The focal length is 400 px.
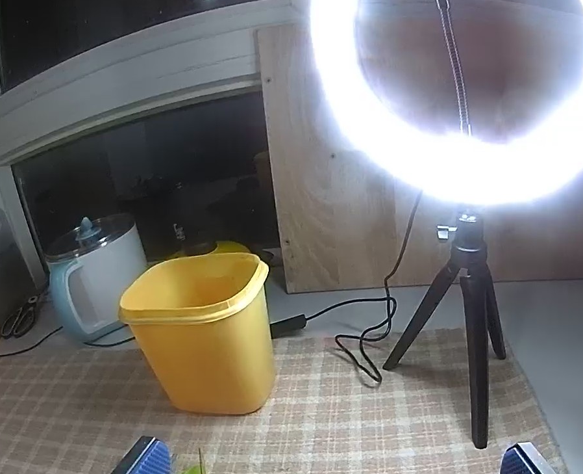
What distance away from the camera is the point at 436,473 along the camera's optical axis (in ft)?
0.93

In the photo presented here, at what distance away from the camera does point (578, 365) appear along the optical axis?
36.3 centimetres

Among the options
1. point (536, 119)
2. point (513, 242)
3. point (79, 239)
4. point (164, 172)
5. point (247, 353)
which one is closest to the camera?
point (247, 353)

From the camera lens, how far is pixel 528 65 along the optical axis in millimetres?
479

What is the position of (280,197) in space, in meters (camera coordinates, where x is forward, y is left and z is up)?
(0.586, 0.016, 0.058)

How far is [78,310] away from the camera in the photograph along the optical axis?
544mm

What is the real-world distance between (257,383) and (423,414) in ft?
0.56

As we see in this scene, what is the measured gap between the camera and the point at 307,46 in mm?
523

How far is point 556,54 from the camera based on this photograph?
18.35 inches

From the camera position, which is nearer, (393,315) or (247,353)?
(247,353)

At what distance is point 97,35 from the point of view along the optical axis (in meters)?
0.59

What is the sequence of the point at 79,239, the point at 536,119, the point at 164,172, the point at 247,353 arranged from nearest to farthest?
the point at 247,353 < the point at 536,119 < the point at 79,239 < the point at 164,172

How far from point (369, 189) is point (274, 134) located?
156mm

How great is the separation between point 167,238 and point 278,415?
48.0 cm

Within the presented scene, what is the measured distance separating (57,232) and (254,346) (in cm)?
65.2

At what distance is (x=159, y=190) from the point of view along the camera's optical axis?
0.73m

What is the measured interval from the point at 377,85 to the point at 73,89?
1.659 ft

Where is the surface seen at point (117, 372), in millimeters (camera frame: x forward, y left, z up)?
(491, 245, -174)

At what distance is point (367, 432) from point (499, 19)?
58.0 cm

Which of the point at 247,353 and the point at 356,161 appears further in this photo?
the point at 356,161

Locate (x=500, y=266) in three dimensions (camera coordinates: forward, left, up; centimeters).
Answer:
(56.3, -32.5, -3.5)

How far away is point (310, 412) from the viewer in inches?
14.94

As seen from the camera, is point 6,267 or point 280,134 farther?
point 6,267
